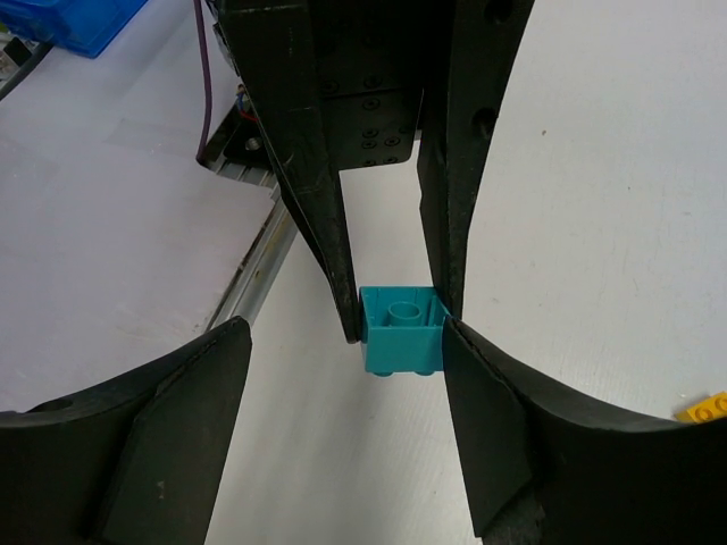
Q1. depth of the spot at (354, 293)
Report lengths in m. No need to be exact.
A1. Roughly 0.17 m.

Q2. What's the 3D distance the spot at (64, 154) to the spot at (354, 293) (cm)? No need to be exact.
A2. My estimate is 58 cm.

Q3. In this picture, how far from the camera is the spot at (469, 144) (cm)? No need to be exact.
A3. 14 cm, roughly.

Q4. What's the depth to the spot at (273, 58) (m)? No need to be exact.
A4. Depth: 0.12 m.

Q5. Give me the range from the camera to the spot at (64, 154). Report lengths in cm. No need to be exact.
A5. Looks like 57 cm.

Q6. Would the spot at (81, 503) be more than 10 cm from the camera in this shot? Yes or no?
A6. no

